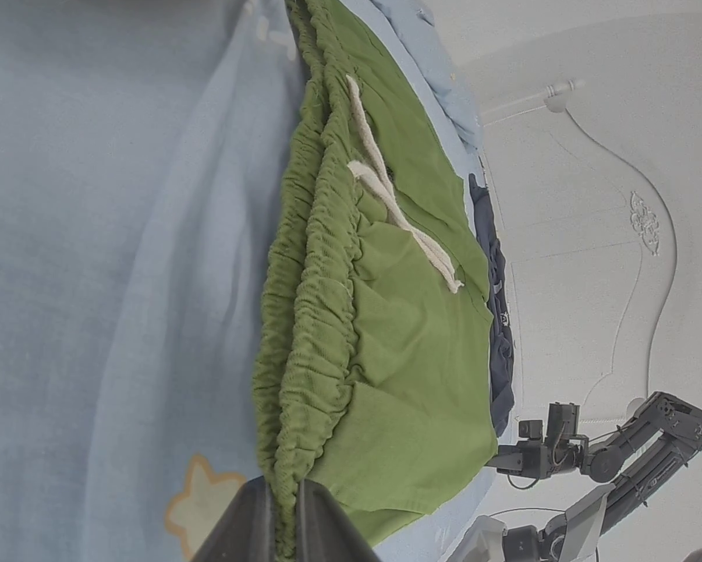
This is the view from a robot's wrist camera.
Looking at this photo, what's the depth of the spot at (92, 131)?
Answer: Around 0.068 meters.
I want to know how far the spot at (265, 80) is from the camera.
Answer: Around 0.147 meters.
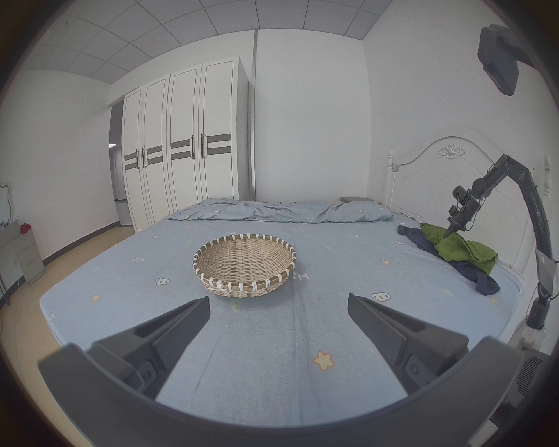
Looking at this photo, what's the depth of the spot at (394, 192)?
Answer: Around 1.249 meters.
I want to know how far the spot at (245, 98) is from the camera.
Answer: Around 1.418 meters.
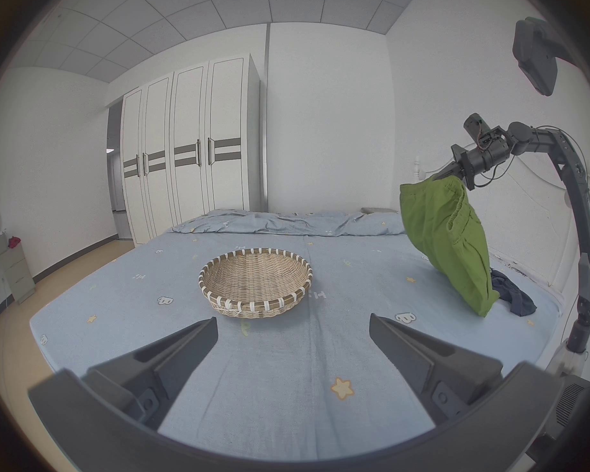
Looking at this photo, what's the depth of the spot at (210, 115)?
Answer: Around 1.166 meters.
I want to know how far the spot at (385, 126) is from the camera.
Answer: Around 1.634 meters.
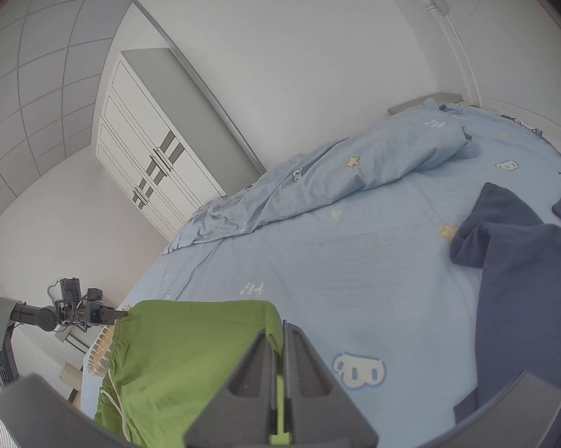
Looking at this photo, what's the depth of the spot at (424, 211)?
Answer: Around 0.237 meters.
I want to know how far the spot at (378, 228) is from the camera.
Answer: Around 0.270 meters.
